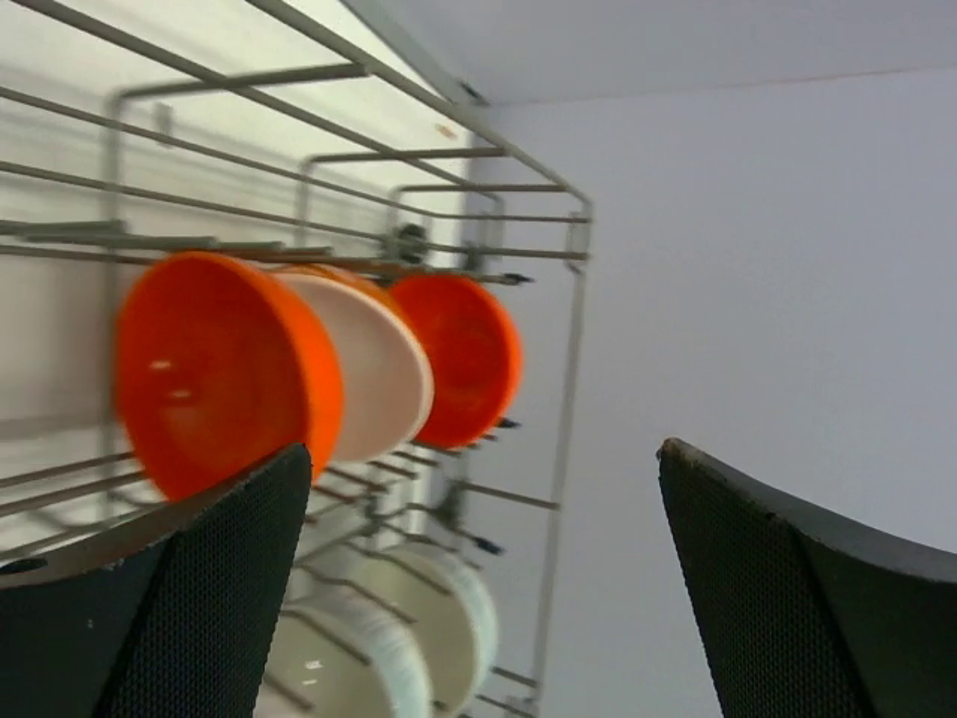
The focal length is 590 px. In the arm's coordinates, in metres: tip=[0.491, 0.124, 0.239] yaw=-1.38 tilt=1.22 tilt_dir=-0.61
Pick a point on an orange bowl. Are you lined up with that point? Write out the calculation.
Orange bowl: pixel (228, 380)
Going straight down, the gripper lands at: (41, 372)
Error right in the image ≈ 0.047 m
Error up in the image ≈ -0.006 m
Image right, in the arm's axes = (cos(yaw), sin(yaw)) = (cos(-1.38), sin(-1.38)) = (0.190, -0.982)
Image up, in the arm's axes = (-sin(yaw), cos(yaw)) = (0.982, 0.190)
Move = error right · image right + error up · image up = 0.047 · (0.190, -0.982) + (-0.006) · (0.982, 0.190) = (0.003, -0.047) m
Target = tip + move = (0.491, 0.124) + (0.003, -0.047) = (0.494, 0.077) m
Length of the move = √(0.003² + (-0.047)²) = 0.047 m
Lined up (within 0.02 m)? 0.047 ≥ 0.02, so no
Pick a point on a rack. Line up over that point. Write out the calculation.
Rack: pixel (105, 240)
Going straight down, the gripper lands at: (41, 372)
Error right in the image ≈ 0.025 m
Error up in the image ≈ 0.055 m
Image right, in the arm's axes = (cos(yaw), sin(yaw)) = (cos(-1.38), sin(-1.38)) = (0.190, -0.982)
Image up, in the arm's axes = (-sin(yaw), cos(yaw)) = (0.982, 0.190)
Move = error right · image right + error up · image up = 0.025 · (0.190, -0.982) + 0.055 · (0.982, 0.190) = (0.059, -0.014) m
Target = tip + move = (0.491, 0.124) + (0.059, -0.014) = (0.550, 0.110) m
Length of the move = √(0.059² + (-0.014)²) = 0.061 m
Lined up already (within 0.02 m)? 0.061 ≥ 0.02, so no
